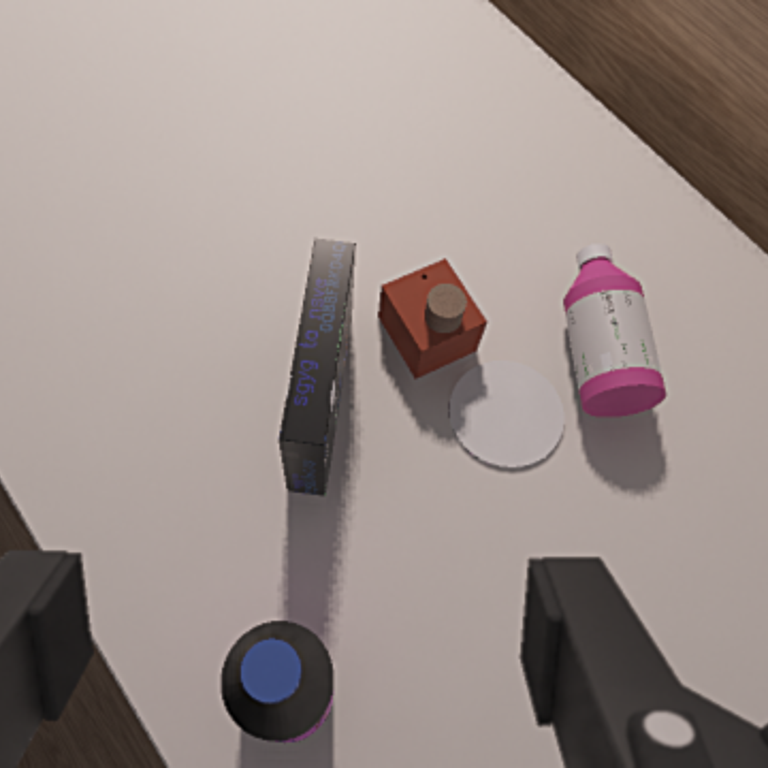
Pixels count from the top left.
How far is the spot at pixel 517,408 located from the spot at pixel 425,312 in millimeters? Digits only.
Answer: 116
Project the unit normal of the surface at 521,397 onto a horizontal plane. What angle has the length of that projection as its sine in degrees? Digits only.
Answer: 0
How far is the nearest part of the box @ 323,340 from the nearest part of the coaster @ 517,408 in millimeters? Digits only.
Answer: 92
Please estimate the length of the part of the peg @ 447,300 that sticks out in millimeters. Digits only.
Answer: 25
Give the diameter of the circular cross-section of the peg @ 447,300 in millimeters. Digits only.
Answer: 31
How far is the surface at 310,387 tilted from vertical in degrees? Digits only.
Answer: 90
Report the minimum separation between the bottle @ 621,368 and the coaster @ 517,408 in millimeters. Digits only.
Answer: 17
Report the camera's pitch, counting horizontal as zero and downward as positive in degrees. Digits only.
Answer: 65
